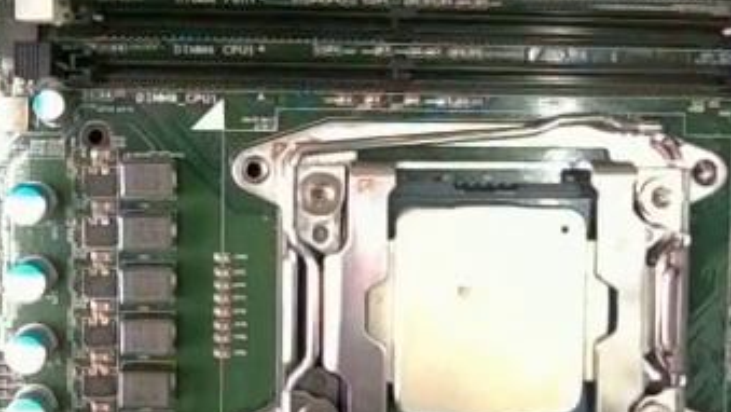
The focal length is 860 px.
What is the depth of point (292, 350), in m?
0.175
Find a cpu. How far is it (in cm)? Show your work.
Pixel: (490, 309)
Edges: (384, 312), (587, 312)
Size in the image = 587 − 384 = 203 px
Physical size ≈ 4.1 cm
Distance = focal length × physical size / size in the image = 860 × 4.1 / 203 = 17.4 cm
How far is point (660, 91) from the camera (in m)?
0.179
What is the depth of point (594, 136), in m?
0.178
